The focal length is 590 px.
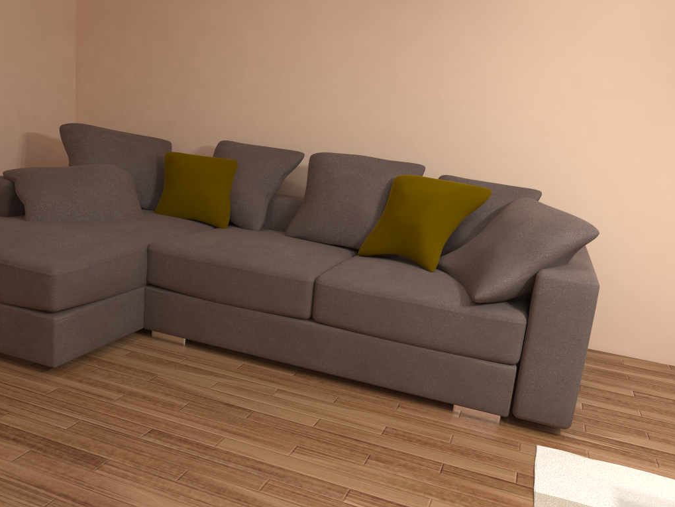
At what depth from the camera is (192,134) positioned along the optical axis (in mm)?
4665

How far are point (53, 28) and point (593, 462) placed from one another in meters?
4.79

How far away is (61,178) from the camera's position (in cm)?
348

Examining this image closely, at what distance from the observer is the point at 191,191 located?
3.89 m

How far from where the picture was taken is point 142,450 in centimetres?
226

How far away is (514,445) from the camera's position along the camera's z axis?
8.46 feet

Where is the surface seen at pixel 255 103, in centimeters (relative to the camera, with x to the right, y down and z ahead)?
(-62, -114, 444)

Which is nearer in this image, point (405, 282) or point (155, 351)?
point (405, 282)

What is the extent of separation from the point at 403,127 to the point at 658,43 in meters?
1.62

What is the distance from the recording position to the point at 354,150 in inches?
167

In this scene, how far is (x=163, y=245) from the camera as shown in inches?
127

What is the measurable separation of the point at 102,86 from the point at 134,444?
139 inches

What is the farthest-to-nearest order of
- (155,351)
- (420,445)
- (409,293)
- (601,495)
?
1. (155,351)
2. (409,293)
3. (420,445)
4. (601,495)

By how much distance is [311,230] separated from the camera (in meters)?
3.66

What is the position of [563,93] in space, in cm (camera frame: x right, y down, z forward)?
(143, -102, 372)

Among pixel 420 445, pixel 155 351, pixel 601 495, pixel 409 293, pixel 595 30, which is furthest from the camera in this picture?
pixel 595 30

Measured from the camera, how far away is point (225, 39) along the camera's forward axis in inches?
174

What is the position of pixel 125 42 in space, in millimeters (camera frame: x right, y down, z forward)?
(-1706, -1696, 4728)

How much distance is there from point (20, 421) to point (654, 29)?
154 inches

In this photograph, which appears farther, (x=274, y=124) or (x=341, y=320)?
(x=274, y=124)

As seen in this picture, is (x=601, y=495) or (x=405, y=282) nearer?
(x=601, y=495)

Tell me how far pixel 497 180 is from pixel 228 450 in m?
2.55

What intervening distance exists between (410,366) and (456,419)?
0.32 metres
